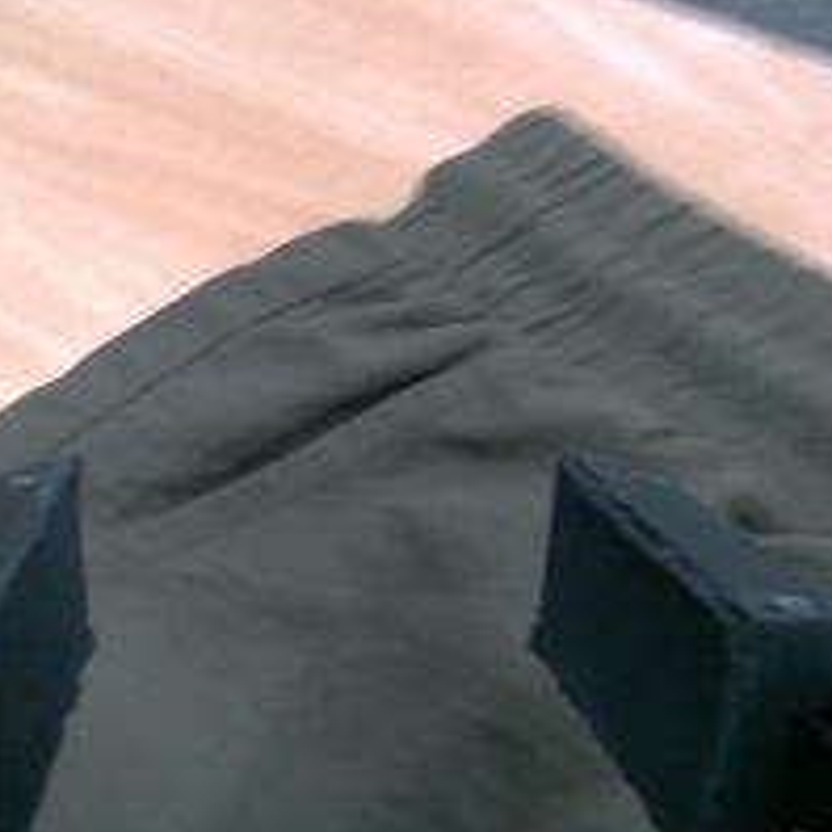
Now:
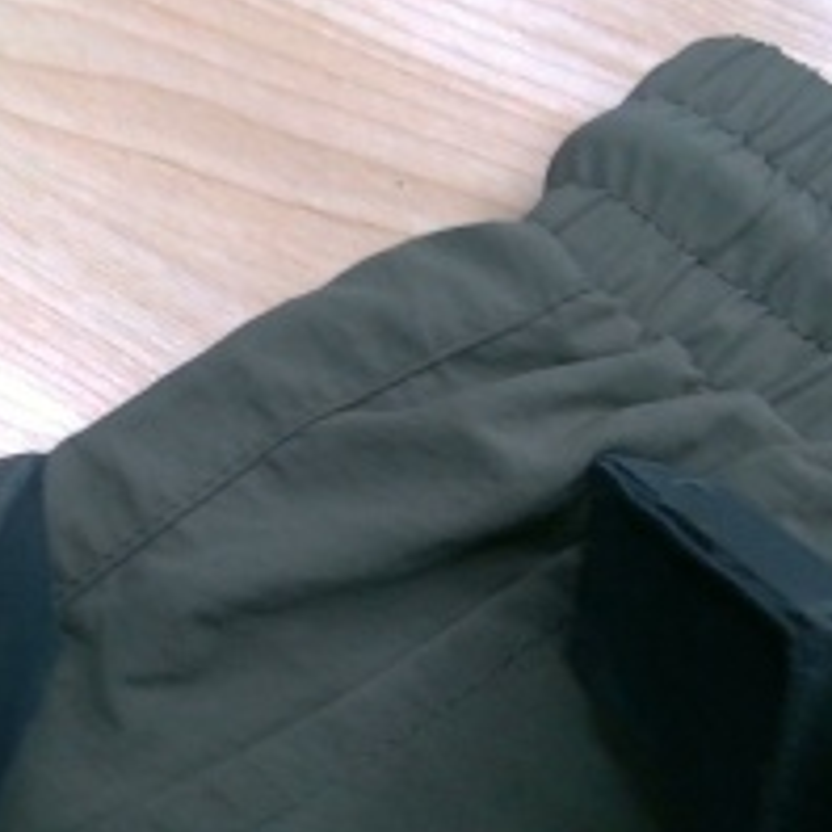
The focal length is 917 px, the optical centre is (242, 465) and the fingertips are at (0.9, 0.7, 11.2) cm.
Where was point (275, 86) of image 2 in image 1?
[244, 158]
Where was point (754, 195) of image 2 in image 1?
[531, 208]
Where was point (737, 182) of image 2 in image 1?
[521, 200]
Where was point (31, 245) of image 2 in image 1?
[76, 266]
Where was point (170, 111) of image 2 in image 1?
[171, 179]
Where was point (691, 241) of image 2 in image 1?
[485, 236]
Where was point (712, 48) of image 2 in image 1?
[527, 124]
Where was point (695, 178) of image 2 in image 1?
[494, 197]
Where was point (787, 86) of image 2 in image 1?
[566, 141]
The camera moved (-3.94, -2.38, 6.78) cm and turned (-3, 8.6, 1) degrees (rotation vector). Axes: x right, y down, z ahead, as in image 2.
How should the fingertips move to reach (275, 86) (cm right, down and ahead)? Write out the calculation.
Same point in image 1: (244, 158)
Lens distortion: small
Corrected for the turn = (244, 158) rotated by (3, -8.6, -1) degrees = (98, 101)
Shift in x = 98 − 275 = -177 px
Pixels from centre = 98 − 242 = -144 px
Depth = (focal length × move right − pixels from centre × move ahead) / shift = (917 × (-3.94) − (-144) × 6.78) / (-177) = (-3612.98 − (-976.32)) / (-177) = -2636.66 / (-177) = 14.9 cm
Right of the camera = (x − centre x) × depth / focal length = (275 − 242) × 14.9 / 917 = 0.5 cm
Down from the camera = (y − centre y) × depth / focal length = (86 − 465) × 14.9 / 917 = -6.2 cm
Offset = (right, down, depth) − fingertips = (0.5, -6.2, 14.9) − (0.9, 0.7, 11.2) = (-0.4, -6.9, 3.7) cm
Would closing now pinch that exact spot? no
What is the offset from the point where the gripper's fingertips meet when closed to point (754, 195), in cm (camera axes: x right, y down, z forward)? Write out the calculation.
Same point in image 1: (531, 208)
Lens distortion: small
Corrected for the turn = (531, 208) rotated by (3, -8.6, -1) degrees = (384, 162)
Shift in x = 384 − 754 = -370 px
Pixels from centre = 384 − 242 = 142 px
Depth = (focal length × move right − pixels from centre × move ahead) / shift = (917 × (-3.94) − 142 × 6.78) / (-370) = (-3612.98 − 962.76) / (-370) = -4575.74 / (-370) = 12.4 cm
Right of the camera = (x − centre x) × depth / focal length = (754 − 242) × 12.4 / 917 = 6.9 cm
Down from the camera = (y − centre y) × depth / focal length = (195 − 465) × 12.4 / 917 = -3.7 cm
Offset = (right, down, depth) − fingertips = (6.9, -3.7, 12.4) − (0.9, 0.7, 11.2) = (6.0, -4.4, 1.2) cm
Would closing now pinch that exact spot? no
